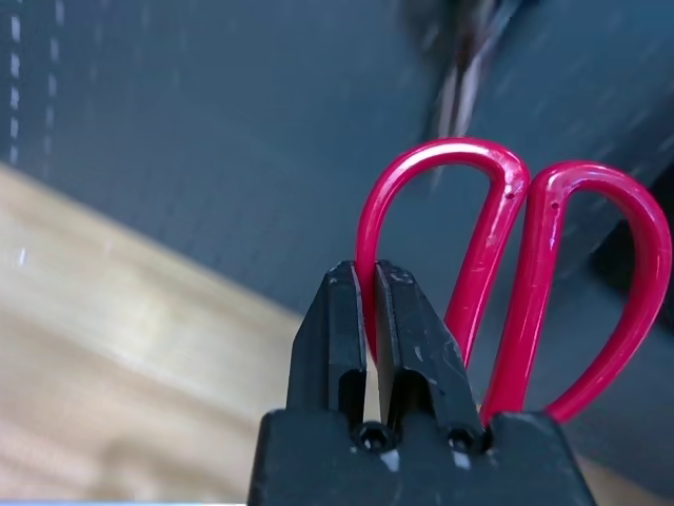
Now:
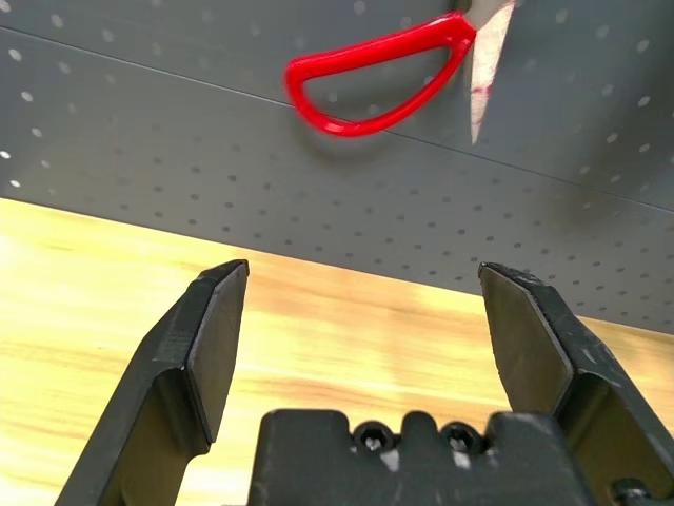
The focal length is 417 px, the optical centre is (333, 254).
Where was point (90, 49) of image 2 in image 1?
[123, 65]
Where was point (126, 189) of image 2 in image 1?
[114, 186]
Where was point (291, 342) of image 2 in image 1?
[215, 364]
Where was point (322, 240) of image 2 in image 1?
[275, 282]
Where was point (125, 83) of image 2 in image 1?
[143, 99]
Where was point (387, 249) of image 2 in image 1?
hidden
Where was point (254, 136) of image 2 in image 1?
[237, 173]
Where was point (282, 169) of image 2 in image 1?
[255, 207]
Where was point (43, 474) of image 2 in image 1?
out of view
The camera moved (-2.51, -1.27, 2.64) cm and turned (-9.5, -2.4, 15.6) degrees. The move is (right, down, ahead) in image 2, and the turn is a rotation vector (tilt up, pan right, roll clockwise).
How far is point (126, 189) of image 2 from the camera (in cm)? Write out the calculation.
Same point in image 1: (114, 186)
Lens distortion: small
Without the rotation = (114, 186) rotated by (9.5, 2.4, -15.6) degrees = (110, 176)
Disparity in x = 110 − 126 = -16 px
Pixels from centre = 110 − 333 = -223 px
Depth = (focal length × move right − pixels from centre × move ahead) / disparity = (417 × (-2.51) − (-223) × 2.64) / (-16) = (-1046.67 − (-588.72)) / (-16) = -457.95 / (-16) = 28.6 cm
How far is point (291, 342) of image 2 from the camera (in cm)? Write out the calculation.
Same point in image 1: (215, 364)
Lens distortion: small
Without the rotation = (215, 364) rotated by (9.5, 2.4, -15.6) degrees = (260, 317)
Disparity in x = 260 − 291 = -31 px
Pixels from centre = 260 − 333 = -73 px
Depth = (focal length × move right − pixels from centre × move ahead) / disparity = (417 × (-2.51) − (-73) × 2.64) / (-31) = (-1046.67 − (-192.72)) / (-31) = -853.95 / (-31) = 27.5 cm
